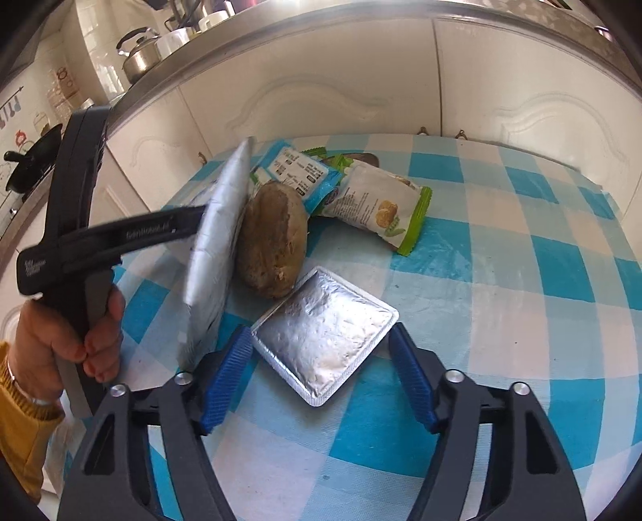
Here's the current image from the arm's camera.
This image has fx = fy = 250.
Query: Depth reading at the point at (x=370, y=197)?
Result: 16.2 cm.
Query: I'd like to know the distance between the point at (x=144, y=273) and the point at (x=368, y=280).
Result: 22.4 cm.
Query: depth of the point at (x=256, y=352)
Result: 13.5 cm.
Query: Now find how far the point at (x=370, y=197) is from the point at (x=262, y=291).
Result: 9.3 cm.
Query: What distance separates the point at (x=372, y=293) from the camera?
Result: 14.4 cm.
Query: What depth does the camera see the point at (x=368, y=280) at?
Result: 15.0 cm.
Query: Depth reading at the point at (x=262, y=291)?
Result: 13.9 cm.
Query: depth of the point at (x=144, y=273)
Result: 21.1 cm.
